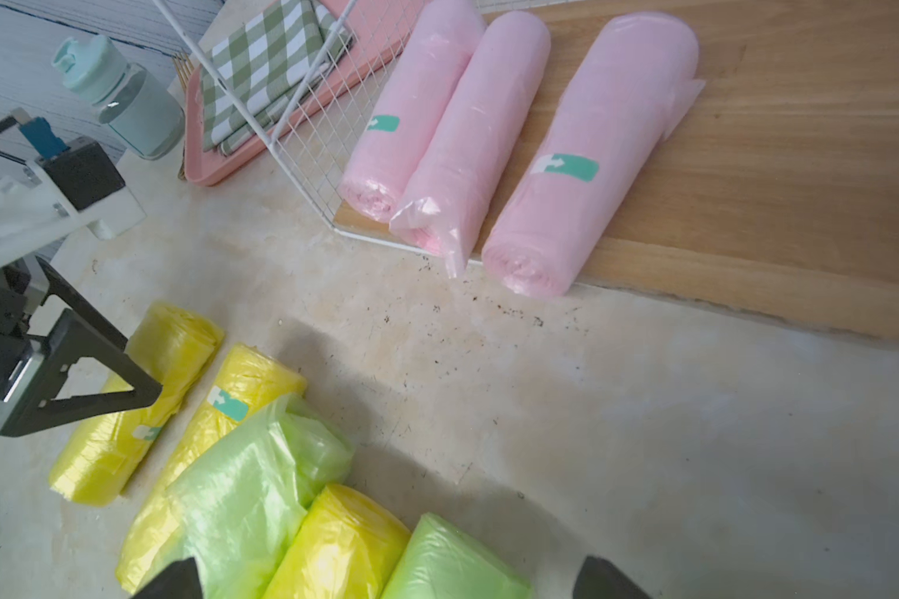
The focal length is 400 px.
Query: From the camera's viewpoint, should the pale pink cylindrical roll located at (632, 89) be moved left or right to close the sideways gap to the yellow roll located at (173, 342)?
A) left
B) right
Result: A) left
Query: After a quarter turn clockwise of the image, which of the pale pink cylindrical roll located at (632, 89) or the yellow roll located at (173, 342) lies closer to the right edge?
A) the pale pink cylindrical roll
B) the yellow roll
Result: A) the pale pink cylindrical roll
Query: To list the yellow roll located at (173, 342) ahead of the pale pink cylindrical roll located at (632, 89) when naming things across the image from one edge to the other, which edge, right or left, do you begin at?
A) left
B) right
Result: A) left
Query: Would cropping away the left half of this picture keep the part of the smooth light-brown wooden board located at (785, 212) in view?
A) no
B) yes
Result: B) yes
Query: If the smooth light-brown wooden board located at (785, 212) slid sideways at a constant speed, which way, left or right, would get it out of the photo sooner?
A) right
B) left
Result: A) right
